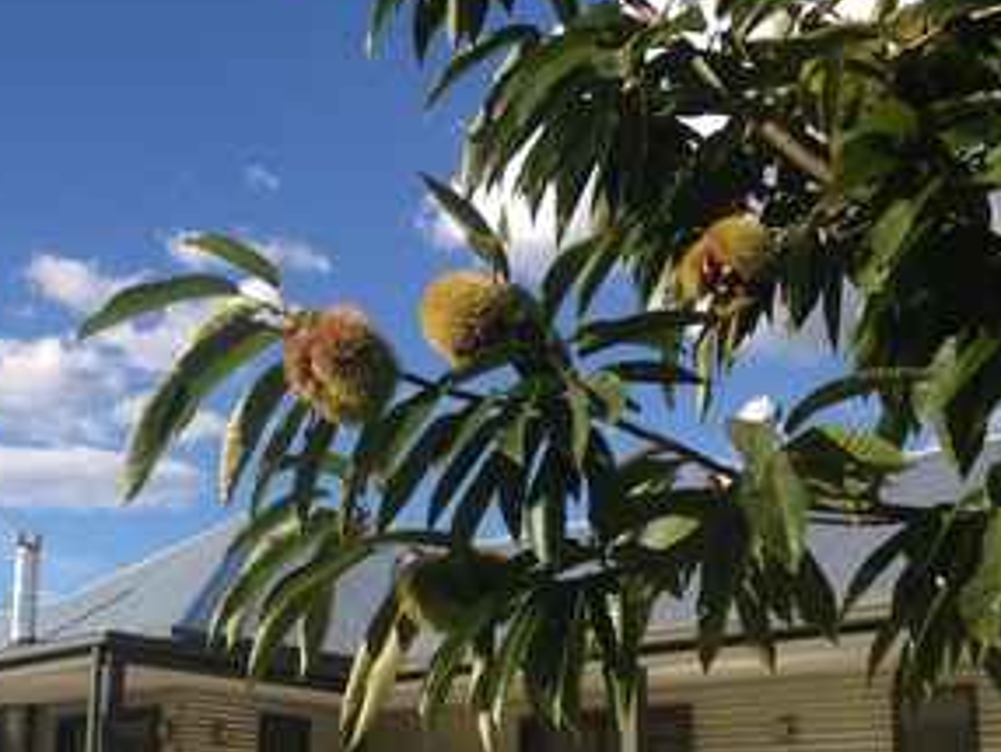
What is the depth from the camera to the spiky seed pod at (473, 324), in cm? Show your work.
Edges: (417, 314), (528, 314)
Real span parallel to the image plane ≈ 10.7 cm
Span in the image = 528 - 417 = 111 px
Focal length ≈ 1570 px
Depth = focal length × real span / span in the image = 1570 × 10.7 / 111 = 151.3 cm
